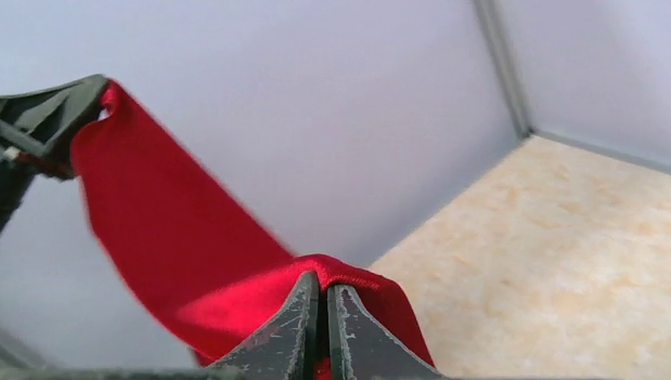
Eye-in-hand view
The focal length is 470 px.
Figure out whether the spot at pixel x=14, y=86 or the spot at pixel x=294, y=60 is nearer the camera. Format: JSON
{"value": "spot at pixel x=14, y=86"}

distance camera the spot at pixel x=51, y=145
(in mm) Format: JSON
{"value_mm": 388}

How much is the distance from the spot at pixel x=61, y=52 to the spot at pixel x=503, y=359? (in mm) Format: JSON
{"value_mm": 742}

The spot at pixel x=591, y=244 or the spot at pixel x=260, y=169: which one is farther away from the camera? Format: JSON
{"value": "spot at pixel x=260, y=169"}

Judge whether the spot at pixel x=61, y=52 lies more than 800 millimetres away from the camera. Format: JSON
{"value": false}

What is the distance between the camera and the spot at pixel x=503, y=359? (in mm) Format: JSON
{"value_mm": 627}

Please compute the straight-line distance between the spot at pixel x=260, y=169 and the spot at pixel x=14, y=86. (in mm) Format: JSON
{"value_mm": 373}

